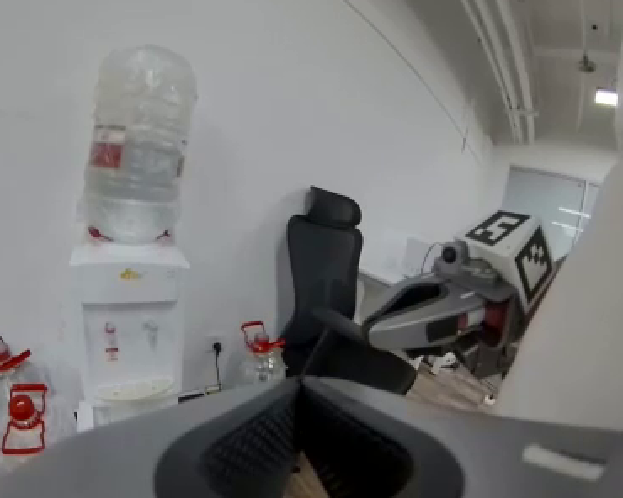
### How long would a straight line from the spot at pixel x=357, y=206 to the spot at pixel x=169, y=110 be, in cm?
99.0

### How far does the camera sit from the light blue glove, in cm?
Not in frame

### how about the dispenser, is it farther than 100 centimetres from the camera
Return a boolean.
False

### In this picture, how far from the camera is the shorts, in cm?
No shorts in view

